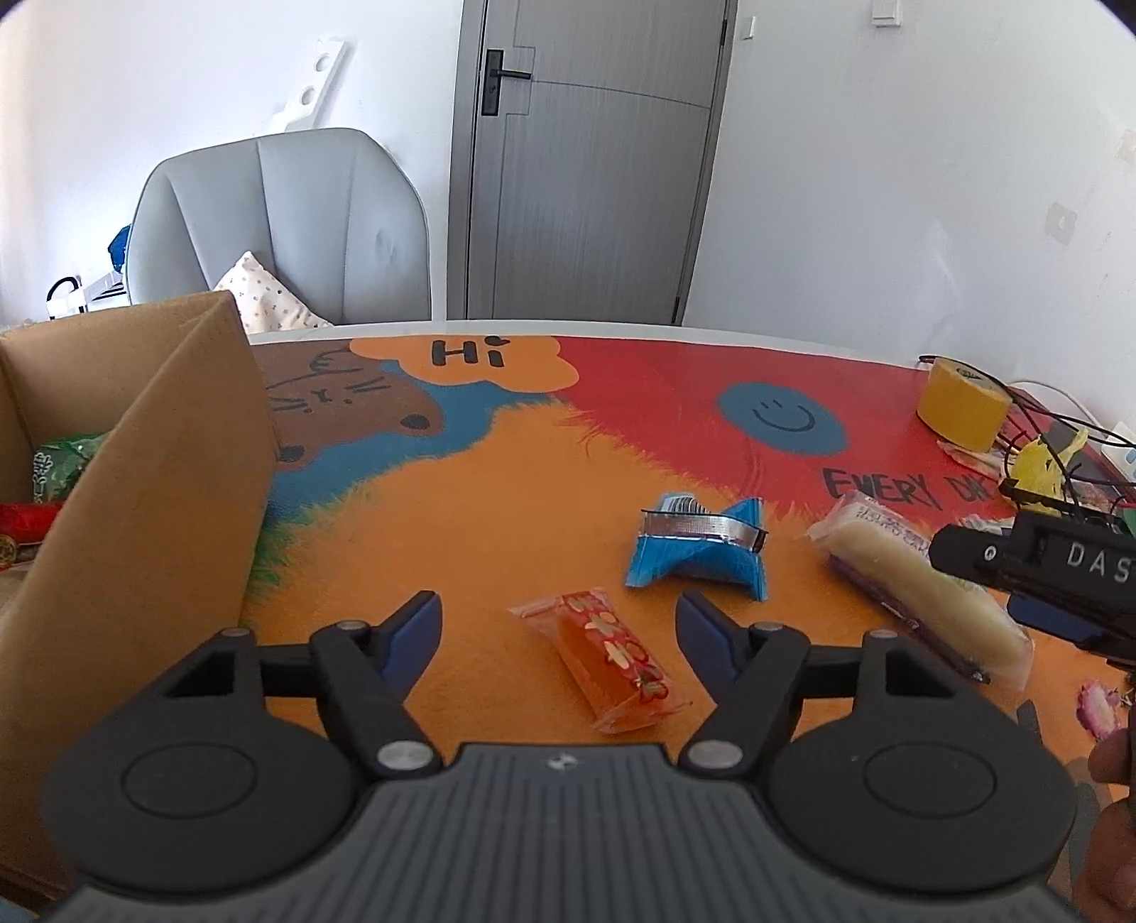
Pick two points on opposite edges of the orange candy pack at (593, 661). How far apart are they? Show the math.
Physical size ≈ 2.4 cm
Opposite edges: (572, 677), (633, 633)
Size in pixels = √((633 - 572)² + (677 - 633)²) = 75 px
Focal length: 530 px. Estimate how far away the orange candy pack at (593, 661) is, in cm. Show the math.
Depth = focal length · physical size / size in pixels = 530 · 2.4 / 75 = 17.0 cm
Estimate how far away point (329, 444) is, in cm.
26.3
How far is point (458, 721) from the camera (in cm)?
15.6
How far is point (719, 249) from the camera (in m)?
1.570
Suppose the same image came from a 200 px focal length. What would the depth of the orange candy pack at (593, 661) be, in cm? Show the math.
Depth = focal length · physical size / size in pixels = 200 · 2.4 / 75 = 6.4 cm
